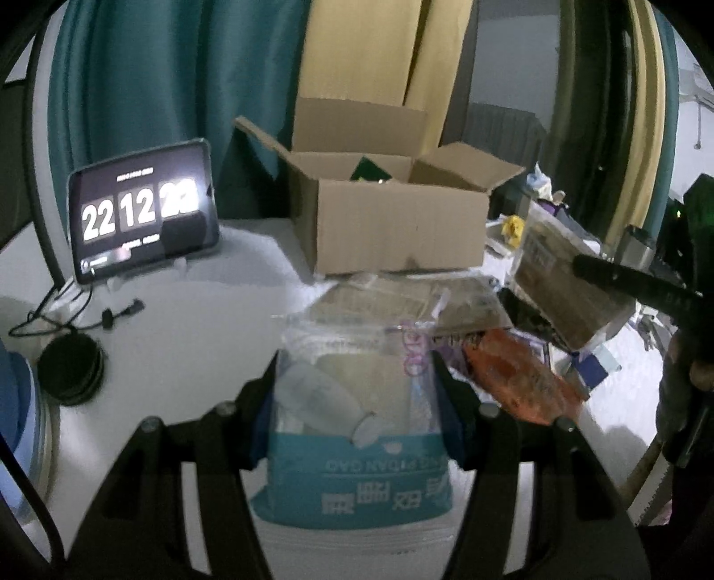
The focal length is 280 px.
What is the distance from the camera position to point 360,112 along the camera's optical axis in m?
0.427

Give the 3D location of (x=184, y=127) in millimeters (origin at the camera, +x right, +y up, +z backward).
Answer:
(-282, 266, -330)

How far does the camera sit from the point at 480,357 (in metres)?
0.224

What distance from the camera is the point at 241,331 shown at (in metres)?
0.262

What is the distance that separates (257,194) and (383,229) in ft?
0.911

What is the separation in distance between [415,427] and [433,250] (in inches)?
11.67

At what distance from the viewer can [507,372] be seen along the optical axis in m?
0.213

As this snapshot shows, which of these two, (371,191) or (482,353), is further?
(371,191)

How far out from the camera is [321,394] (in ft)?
0.296

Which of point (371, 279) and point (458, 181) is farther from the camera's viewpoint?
point (458, 181)

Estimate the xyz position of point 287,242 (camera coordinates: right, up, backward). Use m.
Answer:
(-0.109, 0.073, -0.427)

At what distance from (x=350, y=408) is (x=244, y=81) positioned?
47.8 cm

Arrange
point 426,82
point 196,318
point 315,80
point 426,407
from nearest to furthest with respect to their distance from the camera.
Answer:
point 426,407, point 196,318, point 315,80, point 426,82

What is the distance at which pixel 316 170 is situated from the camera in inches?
19.14

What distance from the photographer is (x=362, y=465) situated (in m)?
0.073

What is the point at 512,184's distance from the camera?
1.834ft

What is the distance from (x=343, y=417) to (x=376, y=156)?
52.6 cm

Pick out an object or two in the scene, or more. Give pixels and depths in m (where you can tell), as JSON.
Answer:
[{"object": "open cardboard box", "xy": [393, 214], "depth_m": 0.314}, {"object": "blue band", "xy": [357, 446]}, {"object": "orange bag", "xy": [517, 379], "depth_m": 0.207}, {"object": "clock tablet", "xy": [143, 214], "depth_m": 0.292}]
